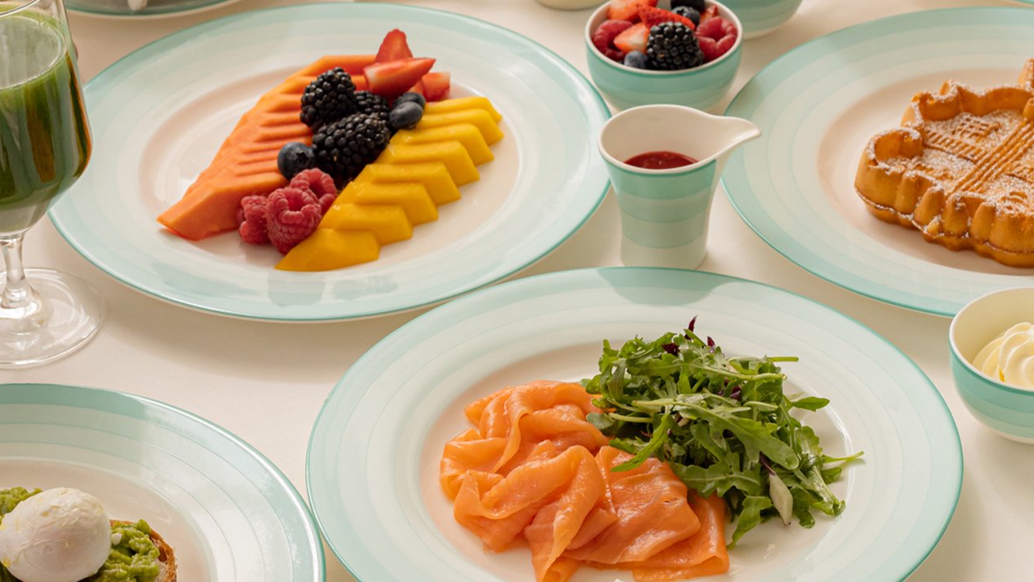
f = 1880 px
Question: Estimate the physical length of the small white pitcher from the picture.
1) 0.02 meters
2) 0.04 meters
3) 0.01 meters
4) 0.08 meters
Answer: 4)

Question: depth of the waffle
1) 0.52 meters
2) 0.95 meters
Answer: 2)

Question: distance from camera to the sliced fruit arrangement seen at (304, 132)?
1) 1.64 meters
2) 0.62 meters
3) 1.01 meters
Answer: 3)

Question: Estimate depth: the small white pitcher.
1) 0.43 meters
2) 0.87 meters
3) 0.11 meters
4) 0.21 meters
Answer: 2)

